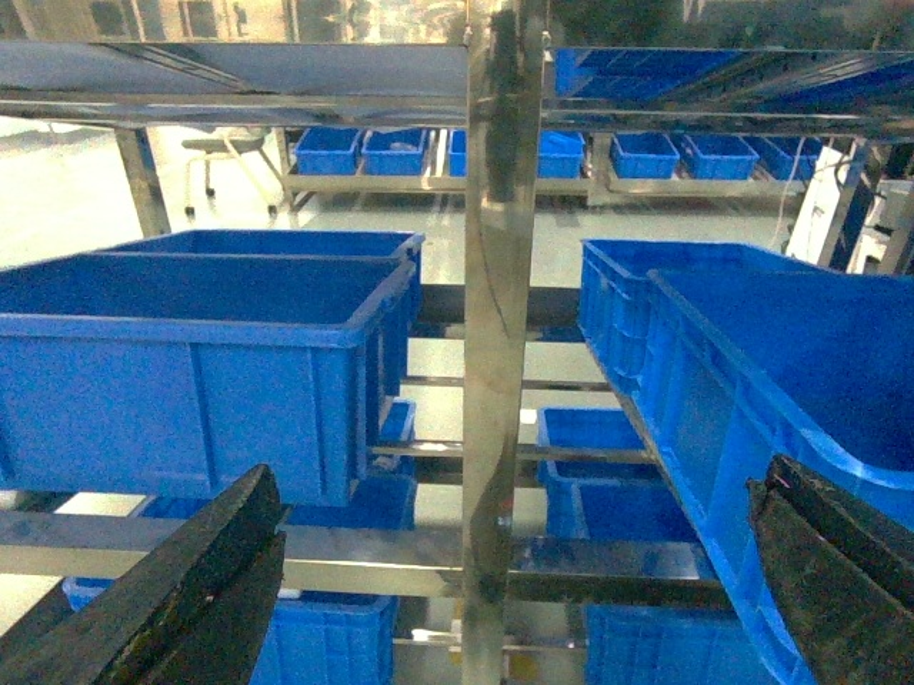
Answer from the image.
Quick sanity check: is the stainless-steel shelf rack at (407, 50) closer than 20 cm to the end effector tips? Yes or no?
No
